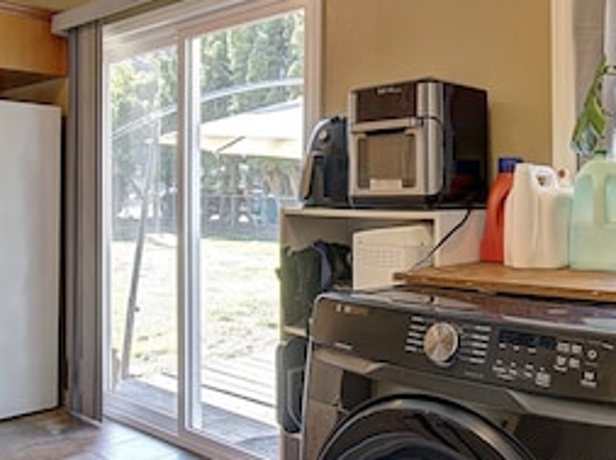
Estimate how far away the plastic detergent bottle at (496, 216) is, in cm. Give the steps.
Opposite edges: (508, 156), (489, 263)
Actual size ≈ 31.3 cm
Size in pixels = √((508 - 489)² + (263 - 156)²) = 109 px
Focal length ≈ 670 px
Depth = focal length × actual size / size in pixels = 670 × 31.3 / 109 = 192.4 cm
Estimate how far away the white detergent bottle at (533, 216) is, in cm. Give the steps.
Opposite edges: (540, 165), (534, 268)
Actual size ≈ 26.9 cm
Size in pixels = √((540 - 534)² + (268 - 165)²) = 103 px
Depth = focal length × actual size / size in pixels = 670 × 26.9 / 103 = 175.0 cm
